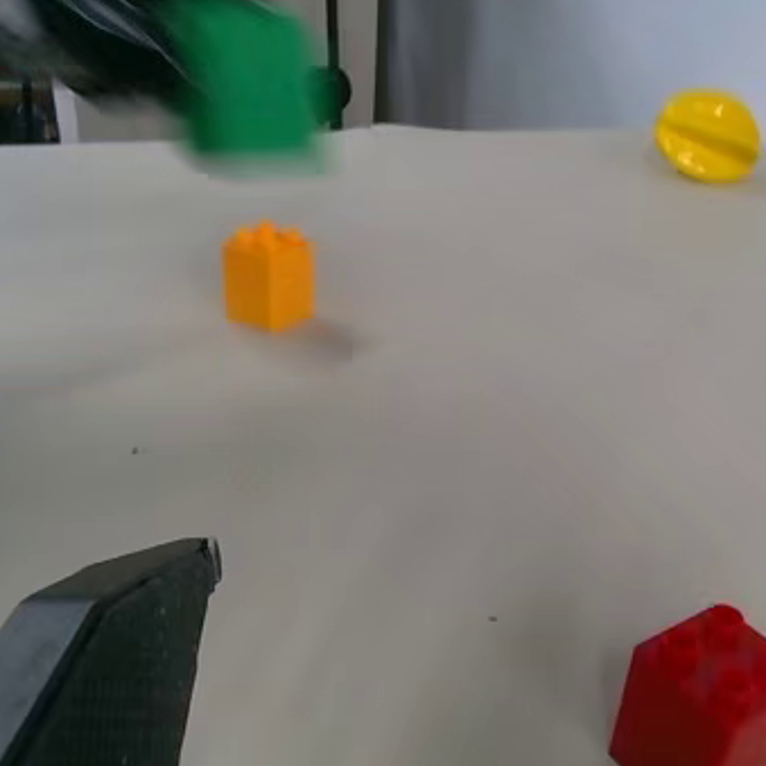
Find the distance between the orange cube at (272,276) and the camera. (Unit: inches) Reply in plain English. In this image, the depth of the orange cube at (272,276) is roughly 15.7 inches.
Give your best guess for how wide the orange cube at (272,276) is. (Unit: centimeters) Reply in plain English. The real width of the orange cube at (272,276) is roughly 4.1 centimeters.
